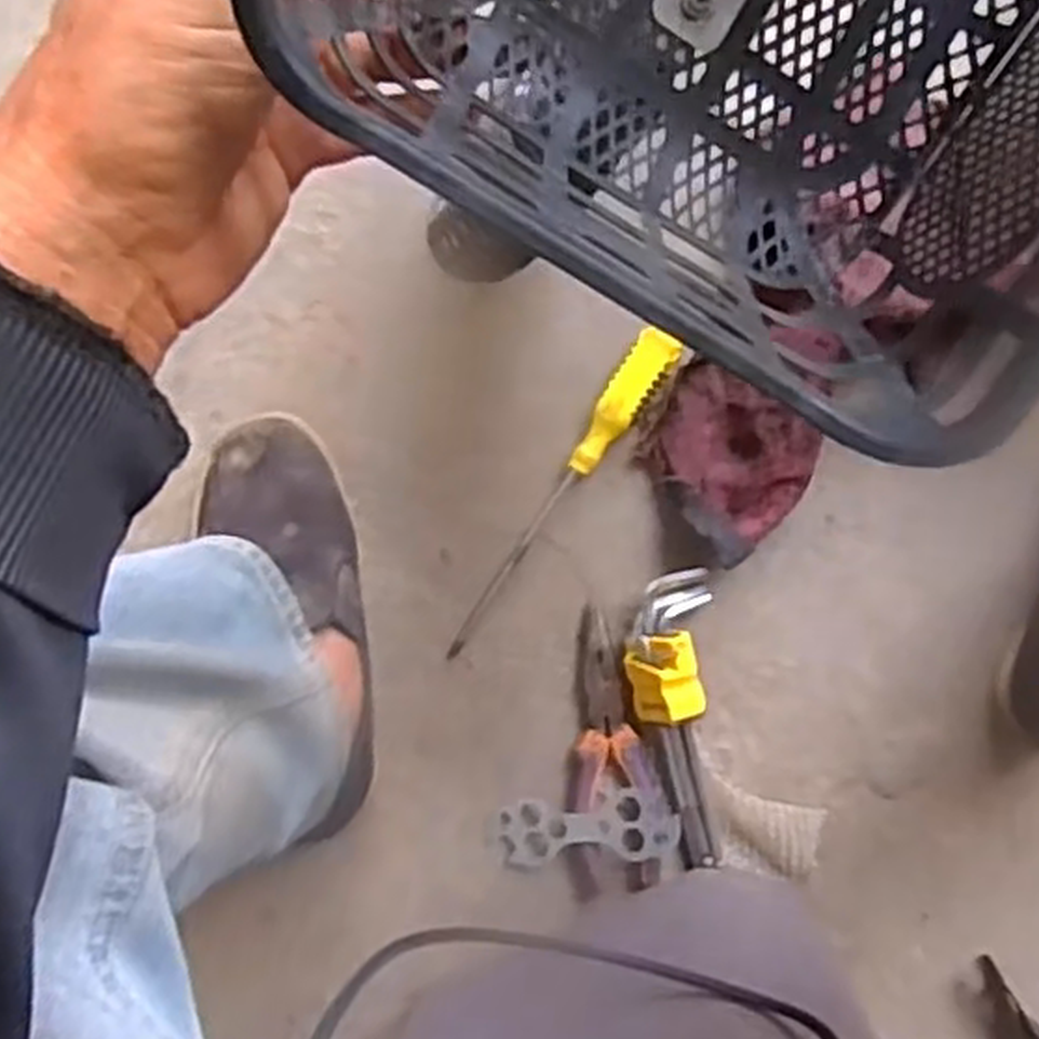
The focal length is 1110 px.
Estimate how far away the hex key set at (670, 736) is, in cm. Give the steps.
Edge pixels: (676, 571), (684, 870)
Real span across the view ≈ 19.4 cm
Span in the image = √((684 − 676)² + (870 − 571)²) = 299 px
Distance = focal length × real span ÷ span in the image = 1110 × 19.4 ÷ 299 = 72.0 cm
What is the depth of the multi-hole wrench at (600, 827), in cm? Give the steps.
Edge pixels: (497, 833), (676, 823)
Real span across the view ≈ 11.7 cm
Span in the image = √((676 − 497)² + (833 − 823)²) = 179 px
Distance = focal length × real span ÷ span in the image = 1110 × 11.7 ÷ 179 = 72.6 cm
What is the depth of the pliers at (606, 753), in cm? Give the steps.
Edge pixels: (585, 605), (604, 895)
Real span across the view ≈ 19.1 cm
Span in the image = √((604 − 585)² + (895 − 605)²) = 291 px
Distance = focal length × real span ÷ span in the image = 1110 × 19.1 ÷ 291 = 72.9 cm
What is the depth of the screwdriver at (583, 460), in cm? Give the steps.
Edge pixels: (687, 346), (445, 653)
Real span across the view ≈ 25.3 cm
Span in the image = √((687 − 445)² + (653 − 346)²) = 391 px
Distance = focal length × real span ÷ span in the image = 1110 × 25.3 ÷ 391 = 71.8 cm
